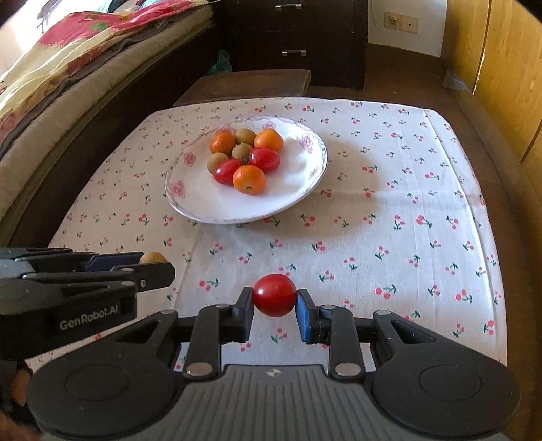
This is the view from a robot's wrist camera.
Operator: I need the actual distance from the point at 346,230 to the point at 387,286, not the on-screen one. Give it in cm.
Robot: 6.8
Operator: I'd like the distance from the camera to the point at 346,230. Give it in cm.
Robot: 24.0
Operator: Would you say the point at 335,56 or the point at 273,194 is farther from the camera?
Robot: point at 335,56
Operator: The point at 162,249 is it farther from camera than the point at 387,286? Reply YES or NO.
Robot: YES.
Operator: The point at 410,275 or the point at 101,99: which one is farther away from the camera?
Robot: point at 101,99
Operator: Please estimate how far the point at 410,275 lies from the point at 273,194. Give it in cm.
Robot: 16.2
